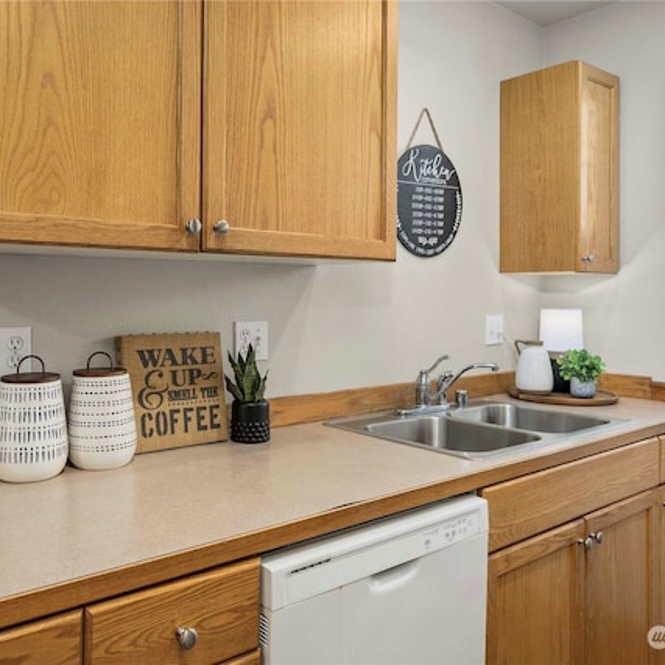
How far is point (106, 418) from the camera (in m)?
1.402
